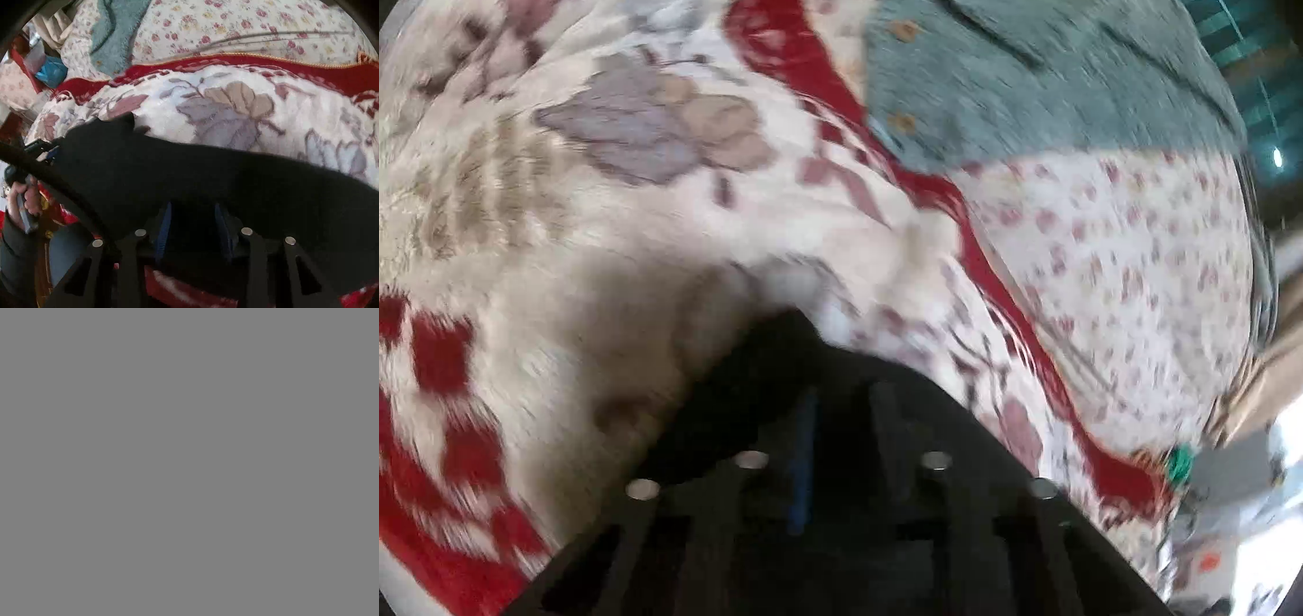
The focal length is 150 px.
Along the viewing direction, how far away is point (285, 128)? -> ~12.8 cm
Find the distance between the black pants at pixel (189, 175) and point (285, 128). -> ~11.3 cm
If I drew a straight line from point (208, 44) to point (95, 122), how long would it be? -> ~33.2 cm
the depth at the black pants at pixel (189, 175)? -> ~11.8 cm
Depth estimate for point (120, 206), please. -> ~11.7 cm
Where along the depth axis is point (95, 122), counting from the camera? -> ~17.5 cm
